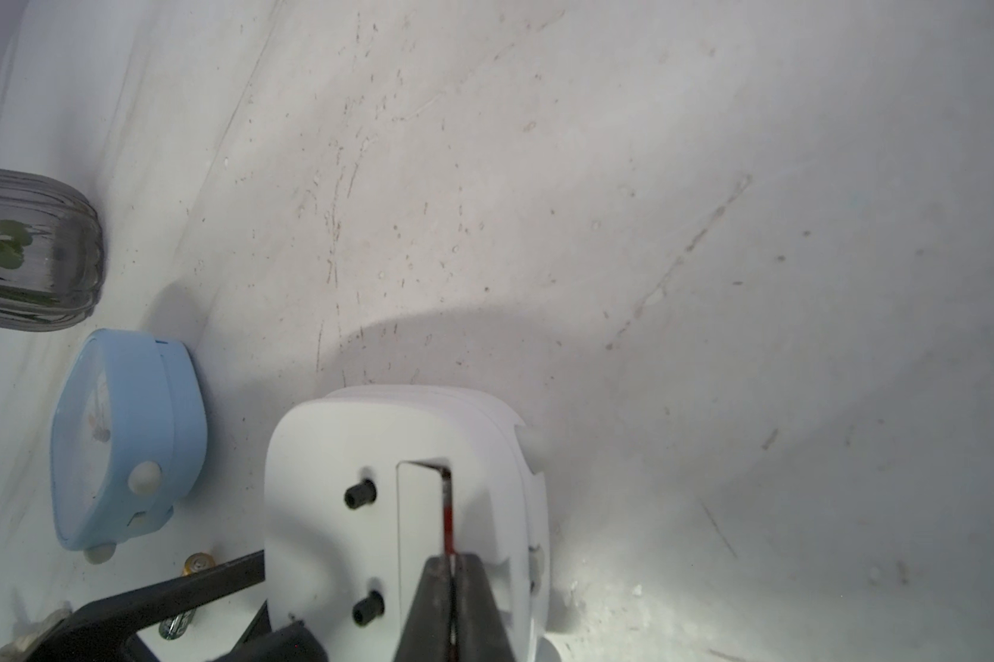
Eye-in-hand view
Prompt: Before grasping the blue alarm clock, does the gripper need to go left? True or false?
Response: true

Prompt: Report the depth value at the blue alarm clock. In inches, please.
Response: roughly 7.1 inches

